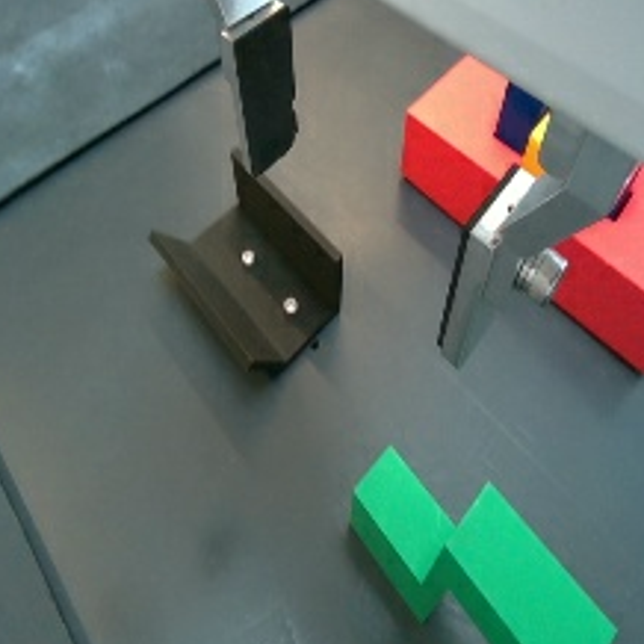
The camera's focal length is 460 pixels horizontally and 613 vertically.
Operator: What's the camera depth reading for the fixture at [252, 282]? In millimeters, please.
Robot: 366 mm
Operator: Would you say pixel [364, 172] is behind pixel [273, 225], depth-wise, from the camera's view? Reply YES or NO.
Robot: YES
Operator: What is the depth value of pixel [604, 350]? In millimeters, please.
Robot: 341 mm
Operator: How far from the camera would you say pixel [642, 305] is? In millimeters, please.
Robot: 305 mm
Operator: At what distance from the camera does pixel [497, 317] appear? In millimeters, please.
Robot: 356 mm
